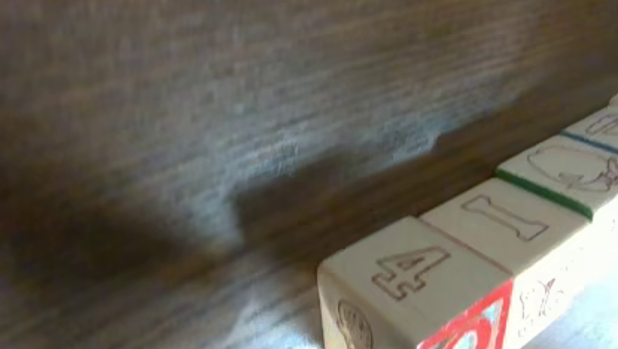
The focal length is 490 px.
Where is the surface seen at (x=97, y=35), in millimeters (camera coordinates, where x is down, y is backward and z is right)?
(-18, -65, -27)

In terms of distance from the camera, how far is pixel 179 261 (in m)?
0.084

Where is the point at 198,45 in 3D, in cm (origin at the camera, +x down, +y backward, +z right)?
(-1.8, -7.2, -1.6)

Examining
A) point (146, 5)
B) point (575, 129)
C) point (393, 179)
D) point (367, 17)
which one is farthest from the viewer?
point (575, 129)

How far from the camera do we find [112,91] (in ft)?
0.224

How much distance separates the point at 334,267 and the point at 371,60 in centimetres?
4.2

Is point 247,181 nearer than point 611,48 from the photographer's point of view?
Yes

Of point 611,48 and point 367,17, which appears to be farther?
point 611,48

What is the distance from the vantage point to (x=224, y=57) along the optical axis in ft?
0.247

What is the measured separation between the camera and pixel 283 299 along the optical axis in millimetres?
102

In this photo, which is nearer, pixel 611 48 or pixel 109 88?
pixel 109 88

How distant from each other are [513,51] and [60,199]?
3.95 inches

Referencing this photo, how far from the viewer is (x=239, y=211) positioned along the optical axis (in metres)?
0.087

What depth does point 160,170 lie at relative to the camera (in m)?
0.076

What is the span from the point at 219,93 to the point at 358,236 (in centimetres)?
4.7

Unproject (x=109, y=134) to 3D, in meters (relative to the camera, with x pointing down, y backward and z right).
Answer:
(-0.005, -0.070, -0.028)

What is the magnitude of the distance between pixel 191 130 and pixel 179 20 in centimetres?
1.6

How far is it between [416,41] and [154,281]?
2.59 inches

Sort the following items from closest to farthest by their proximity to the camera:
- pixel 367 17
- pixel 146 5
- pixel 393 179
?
pixel 146 5
pixel 367 17
pixel 393 179

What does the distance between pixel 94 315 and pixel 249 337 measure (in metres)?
0.033

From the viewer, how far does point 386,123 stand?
9.9 cm

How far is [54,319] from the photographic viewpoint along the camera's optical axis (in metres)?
0.075

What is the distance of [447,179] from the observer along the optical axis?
4.67 inches
